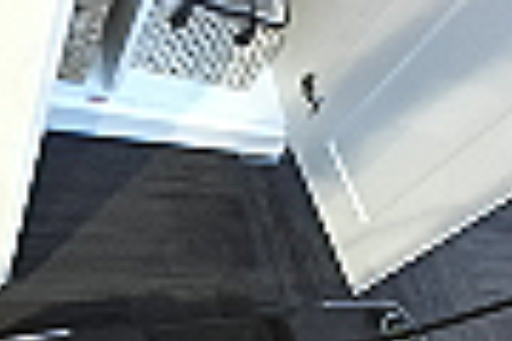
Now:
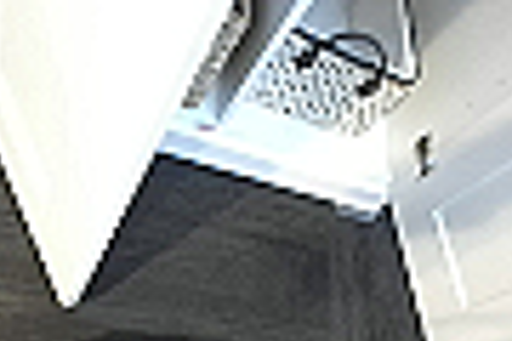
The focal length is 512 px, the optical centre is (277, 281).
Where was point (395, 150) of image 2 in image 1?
[285, 93]
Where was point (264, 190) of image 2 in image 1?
[167, 150]
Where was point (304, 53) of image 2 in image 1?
[176, 13]
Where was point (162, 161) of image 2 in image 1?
[54, 139]
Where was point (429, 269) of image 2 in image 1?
[332, 196]
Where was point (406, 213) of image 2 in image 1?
[304, 149]
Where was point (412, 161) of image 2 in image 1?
[302, 101]
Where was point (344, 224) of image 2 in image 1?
[250, 171]
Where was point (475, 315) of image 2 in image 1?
[376, 226]
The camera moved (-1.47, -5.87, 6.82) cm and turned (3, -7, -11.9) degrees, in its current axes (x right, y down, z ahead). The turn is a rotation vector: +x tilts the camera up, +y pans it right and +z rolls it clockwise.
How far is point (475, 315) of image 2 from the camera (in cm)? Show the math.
In image 1: (376, 226)
Lens distortion: small
Corrected for the turn = (376, 226) rotated by (-3, 7, 11.9) degrees = (449, 280)
Parallax in y = 280 - 315 = -35 px
Pixels from centre = 280 - 281 = -1 px
Depth = (focal length · move down - pixels from centre · move ahead) / parallax = (512 · (-5.87) - (-1) · 6.82) / (-35) = (-3005.44 - (-6.82)) / (-35) = -2998.62 / (-35) = 85.7 cm
